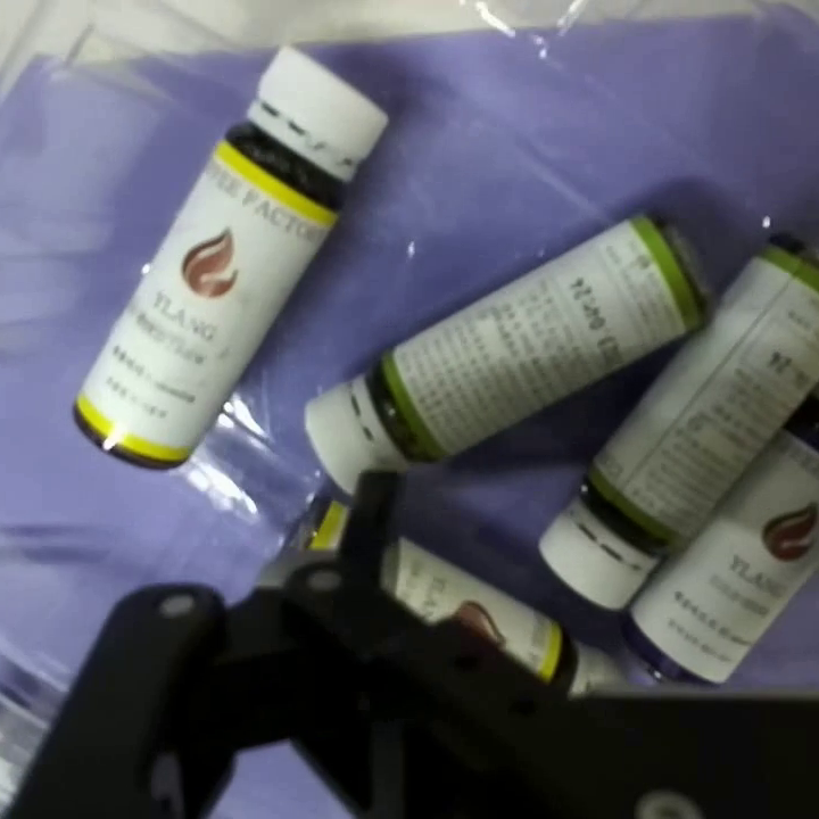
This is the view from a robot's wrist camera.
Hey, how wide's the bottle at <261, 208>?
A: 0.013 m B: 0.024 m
B
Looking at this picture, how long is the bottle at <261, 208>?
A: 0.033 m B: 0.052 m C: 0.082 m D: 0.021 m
C
